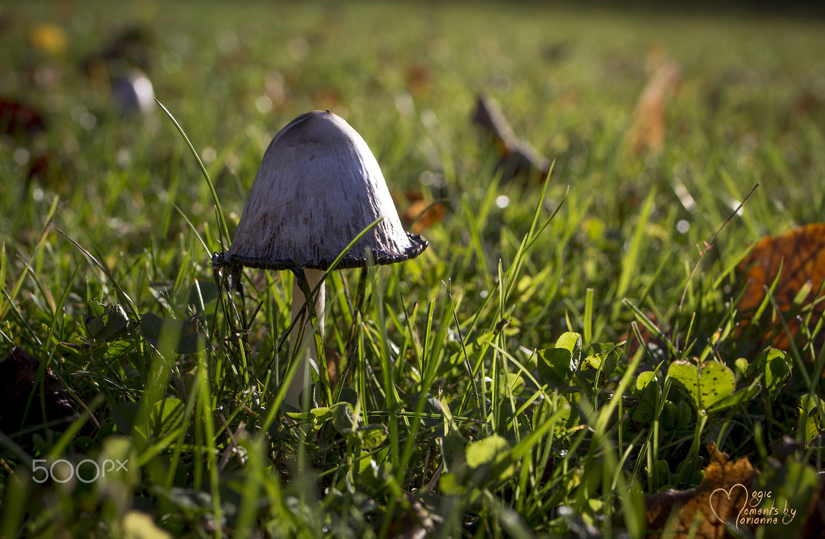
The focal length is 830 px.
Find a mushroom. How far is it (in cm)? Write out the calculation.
Location: (317, 214)
Opposite edges: (290, 403), (332, 113)
Size in pixels = √((332 - 290)² + (403 - 113)²) = 293 px
Real size ≈ 8.2 cm
Depth = focal length × real size / size in pixels = 830 × 8.2 / 293 = 23.2 cm
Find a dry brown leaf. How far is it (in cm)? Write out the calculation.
Location: (704, 499)
Opposite edges: (647, 536), (755, 469)
Size in pixels = √((755 - 647)² + (536 - 469)²) = 127 px
Real size ≈ 3.3 cm
Depth = focal length × real size / size in pixels = 830 × 3.3 / 127 = 21.6 cm
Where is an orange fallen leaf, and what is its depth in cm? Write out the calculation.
Location: (654, 110)
Opposite edges: (637, 155), (670, 60)
Size in pixels = √((670 - 637)² + (155 - 60)²) = 101 px
Real size ≈ 7.2 cm
Depth = focal length × real size / size in pixels = 830 × 7.2 / 101 = 59.2 cm
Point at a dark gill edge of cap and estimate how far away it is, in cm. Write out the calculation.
Location: (326, 263)
Opposite edges: (214, 265), (425, 248)
Size in pixels = √((425 - 214)² + (265 - 248)²) = 212 px
Real size ≈ 5.9 cm
Depth = focal length × real size / size in pixels = 830 × 5.9 / 212 = 23.1 cm
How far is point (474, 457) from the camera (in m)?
0.212
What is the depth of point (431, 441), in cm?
24.0
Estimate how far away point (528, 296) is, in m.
0.329
